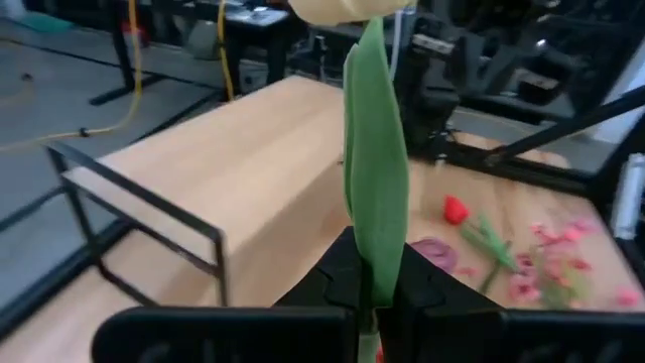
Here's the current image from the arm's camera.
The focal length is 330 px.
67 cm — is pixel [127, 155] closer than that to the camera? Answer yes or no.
yes

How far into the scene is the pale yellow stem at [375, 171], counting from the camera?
The pale yellow stem at [375, 171] has a depth from the camera of 0.078 m.

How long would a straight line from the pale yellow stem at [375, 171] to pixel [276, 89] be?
The pale yellow stem at [375, 171] and pixel [276, 89] are 0.484 m apart.

